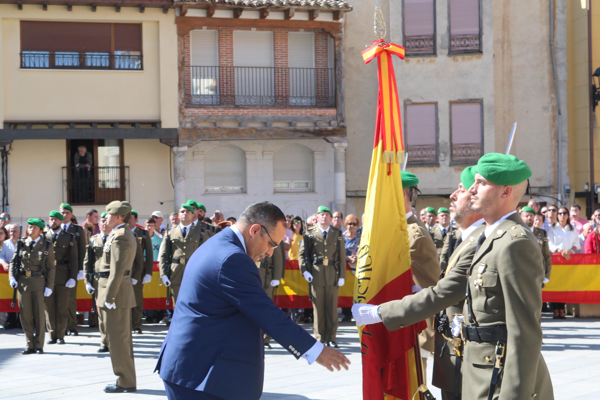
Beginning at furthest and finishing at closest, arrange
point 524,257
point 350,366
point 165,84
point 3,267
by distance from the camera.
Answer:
point 165,84
point 3,267
point 350,366
point 524,257

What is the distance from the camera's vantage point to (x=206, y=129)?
19672 millimetres

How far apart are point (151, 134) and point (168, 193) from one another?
2026mm

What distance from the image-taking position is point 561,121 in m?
21.3

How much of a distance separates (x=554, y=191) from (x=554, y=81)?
360cm

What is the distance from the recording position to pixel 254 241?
3.76 metres

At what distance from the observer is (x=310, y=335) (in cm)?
366

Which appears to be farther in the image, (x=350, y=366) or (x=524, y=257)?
(x=350, y=366)

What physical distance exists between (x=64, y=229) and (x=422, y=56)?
13785mm

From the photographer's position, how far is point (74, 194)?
2005 centimetres

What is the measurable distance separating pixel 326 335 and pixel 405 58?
1338 centimetres

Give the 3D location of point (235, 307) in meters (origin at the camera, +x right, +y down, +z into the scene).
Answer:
(-0.35, 0.59, 3.54)

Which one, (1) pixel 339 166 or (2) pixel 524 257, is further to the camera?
(1) pixel 339 166

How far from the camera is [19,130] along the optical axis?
1880cm

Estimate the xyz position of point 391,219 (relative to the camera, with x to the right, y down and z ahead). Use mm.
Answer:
(711, 150, 5027)

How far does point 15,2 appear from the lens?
18.7 meters

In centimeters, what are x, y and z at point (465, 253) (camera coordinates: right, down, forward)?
(95, 31, 371)

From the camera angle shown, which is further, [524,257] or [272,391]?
[272,391]

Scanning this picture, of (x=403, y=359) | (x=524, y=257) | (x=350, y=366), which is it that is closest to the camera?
(x=524, y=257)

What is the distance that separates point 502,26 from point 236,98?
911cm

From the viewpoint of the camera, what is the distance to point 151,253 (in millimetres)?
11547

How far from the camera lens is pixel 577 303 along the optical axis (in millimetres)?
12133

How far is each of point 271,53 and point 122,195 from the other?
6.57 meters
